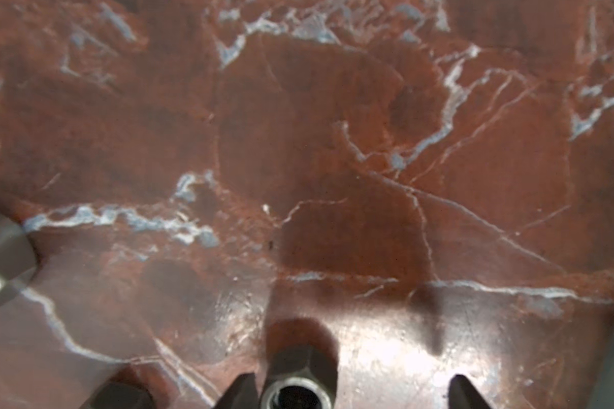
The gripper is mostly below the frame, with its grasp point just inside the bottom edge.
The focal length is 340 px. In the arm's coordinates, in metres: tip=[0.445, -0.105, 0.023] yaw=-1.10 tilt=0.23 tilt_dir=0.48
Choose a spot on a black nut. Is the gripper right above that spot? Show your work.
Black nut: at (298, 400)
Spot straight below the gripper: (354, 367)
Error right in the image ≈ -0.017 m
Error up in the image ≈ -0.006 m
Image right, in the arm's axes = (cos(yaw), sin(yaw)) = (cos(-1.10), sin(-1.10)) = (0.454, -0.891)
Image up, in the arm's axes = (-sin(yaw), cos(yaw)) = (0.891, 0.454)
Move = error right × image right + error up × image up = -0.017 × (0.454, -0.891) + (-0.006) × (0.891, 0.454) = (-0.013, 0.012) m
Target = tip + move = (0.445, -0.105) + (-0.013, 0.012) = (0.432, -0.093) m
Length of the move = √((-0.013)² + 0.012²) = 0.018 m
Lined up (within 0.02 m)? 0.018 < 0.02, so yes
